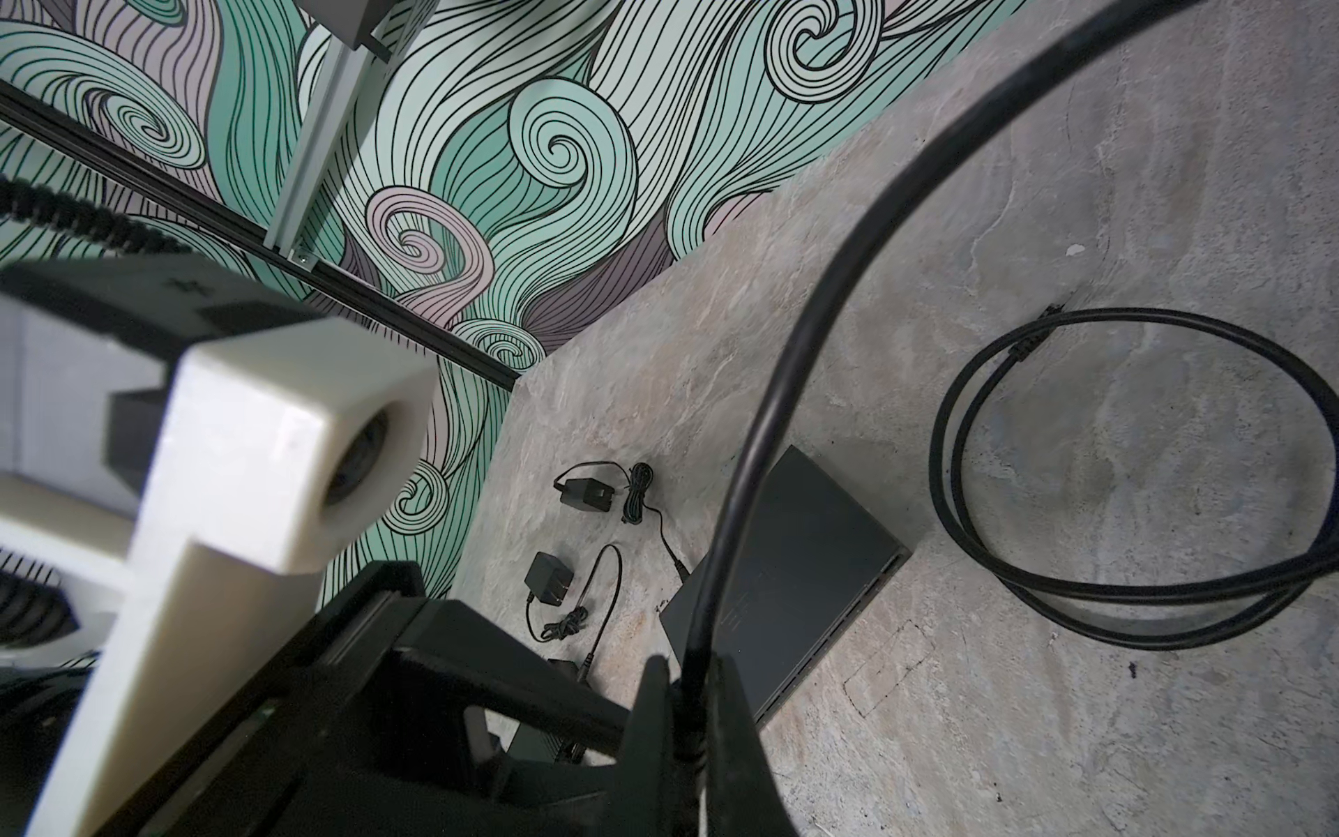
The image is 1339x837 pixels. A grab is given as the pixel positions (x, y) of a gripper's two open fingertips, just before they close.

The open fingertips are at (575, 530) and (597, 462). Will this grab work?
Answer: Yes

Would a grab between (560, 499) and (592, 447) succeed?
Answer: No

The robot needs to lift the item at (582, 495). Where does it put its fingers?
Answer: [[580, 517], [593, 474]]

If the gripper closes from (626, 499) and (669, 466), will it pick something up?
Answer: Yes

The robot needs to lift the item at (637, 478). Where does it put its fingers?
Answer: [[636, 543], [648, 455]]

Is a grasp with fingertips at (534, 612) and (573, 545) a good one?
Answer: Yes

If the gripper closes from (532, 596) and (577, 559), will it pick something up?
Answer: Yes

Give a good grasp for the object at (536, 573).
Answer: [[538, 612], [571, 547]]

